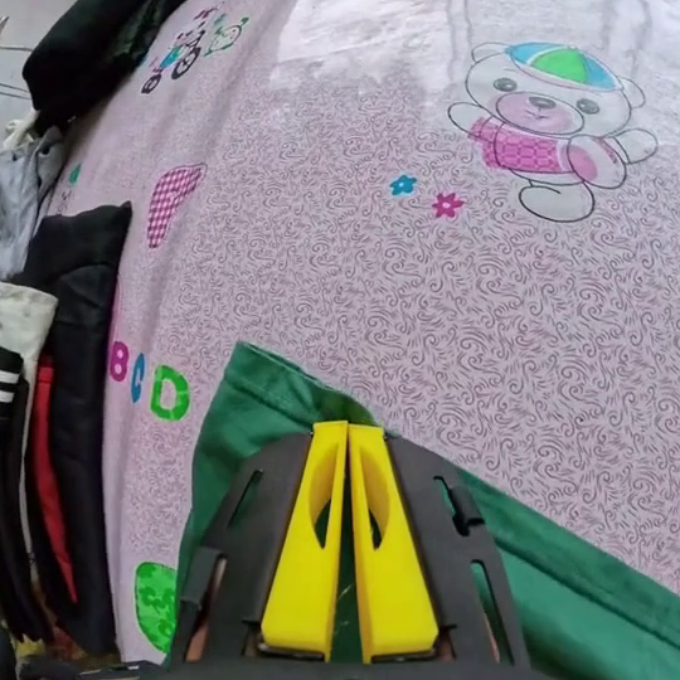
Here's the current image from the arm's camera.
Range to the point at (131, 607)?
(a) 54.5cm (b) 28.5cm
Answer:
(b)
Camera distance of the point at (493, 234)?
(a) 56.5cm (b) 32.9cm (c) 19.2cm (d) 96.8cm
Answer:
(c)
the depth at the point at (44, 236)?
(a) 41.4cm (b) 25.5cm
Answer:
(a)
